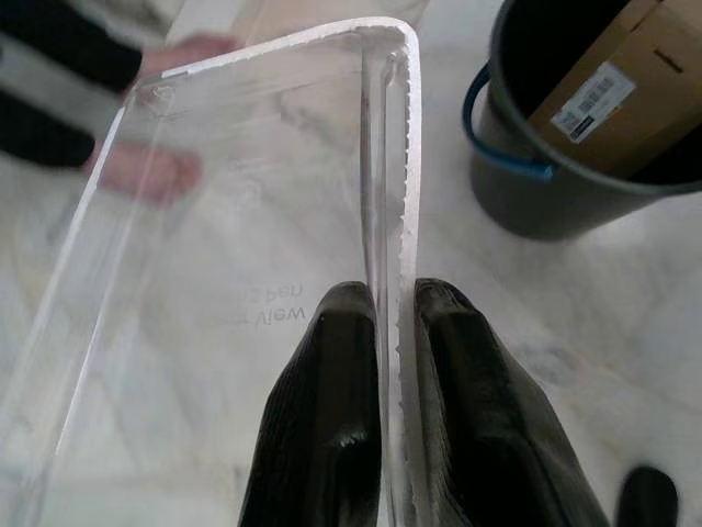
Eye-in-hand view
Q: Could you estimate how far the spot at column 566, row 144 is from the camera? I need it in cm. Tell me briefly.
A: Roughly 63.2cm.
Q: Camera distance of the spot at column 543, row 159? I need it in cm. Answer in a sentence.
A: I'd say 43.4cm.
Q: what depth is the spot at column 604, row 320 at
I need it in cm. Answer in a sentence.
A: That's 65.7cm.
Q: Tell me the distance from the camera to the spot at column 608, row 433. I need it in cm. Tell me briefly.
A: About 62.7cm.
Q: Out of the spot at column 622, row 20 and the spot at column 517, row 338, which one is the farther away? Answer in a sentence.
A: That would be the spot at column 517, row 338.
Q: At what distance from the camera does the spot at column 620, row 327 appear? I need it in cm. Tell me briefly.
A: Somewhere near 65.4cm.
